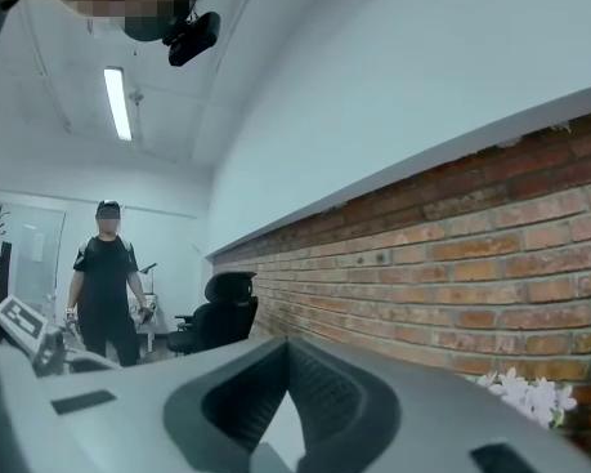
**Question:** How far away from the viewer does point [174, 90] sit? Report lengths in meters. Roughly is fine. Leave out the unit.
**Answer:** 1.78

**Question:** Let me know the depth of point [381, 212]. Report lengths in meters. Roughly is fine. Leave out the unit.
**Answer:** 0.65

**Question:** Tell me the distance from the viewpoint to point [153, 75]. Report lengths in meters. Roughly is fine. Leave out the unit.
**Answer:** 1.51

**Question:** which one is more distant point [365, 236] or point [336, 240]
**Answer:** point [336, 240]

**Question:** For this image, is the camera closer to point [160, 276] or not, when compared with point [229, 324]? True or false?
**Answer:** false

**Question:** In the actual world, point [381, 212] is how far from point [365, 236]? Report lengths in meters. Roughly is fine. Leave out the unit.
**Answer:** 0.11

